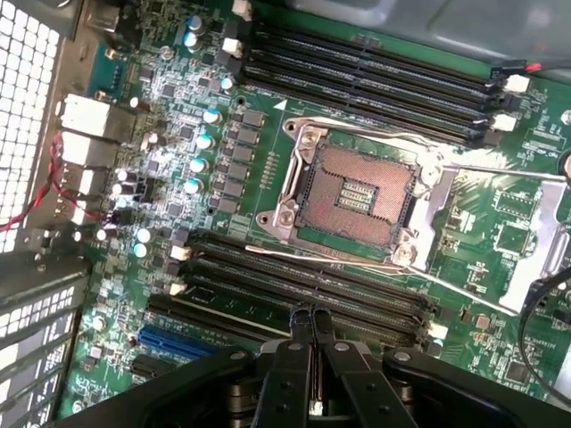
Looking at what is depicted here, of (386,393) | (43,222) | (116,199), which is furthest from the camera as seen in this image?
(116,199)

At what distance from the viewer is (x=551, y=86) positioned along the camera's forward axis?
189 millimetres

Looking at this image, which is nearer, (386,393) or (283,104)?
(386,393)

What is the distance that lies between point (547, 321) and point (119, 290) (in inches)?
10.03

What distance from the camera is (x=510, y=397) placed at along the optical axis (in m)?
0.080

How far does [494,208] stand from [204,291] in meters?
0.171

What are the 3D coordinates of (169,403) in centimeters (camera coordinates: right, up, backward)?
(-2.7, -4.3, -8.1)

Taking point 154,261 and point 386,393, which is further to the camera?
point 154,261

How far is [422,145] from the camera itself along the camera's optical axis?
197 mm

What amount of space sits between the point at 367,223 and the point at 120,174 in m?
0.143

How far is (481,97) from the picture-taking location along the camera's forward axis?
0.189 meters

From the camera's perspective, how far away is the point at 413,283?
203 millimetres

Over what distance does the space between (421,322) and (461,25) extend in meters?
0.154

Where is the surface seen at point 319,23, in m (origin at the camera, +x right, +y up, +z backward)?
(0.020, 0.109, -0.195)

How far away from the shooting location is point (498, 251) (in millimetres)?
198

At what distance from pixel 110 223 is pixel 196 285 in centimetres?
6.0

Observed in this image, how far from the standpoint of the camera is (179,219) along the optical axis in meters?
0.210

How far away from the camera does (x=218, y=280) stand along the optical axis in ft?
0.675

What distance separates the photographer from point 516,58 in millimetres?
180

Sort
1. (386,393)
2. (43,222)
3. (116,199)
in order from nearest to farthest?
1. (386,393)
2. (43,222)
3. (116,199)

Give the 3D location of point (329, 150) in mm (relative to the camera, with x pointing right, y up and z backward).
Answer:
(25, 38, -199)

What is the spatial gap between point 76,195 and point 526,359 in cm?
27.1
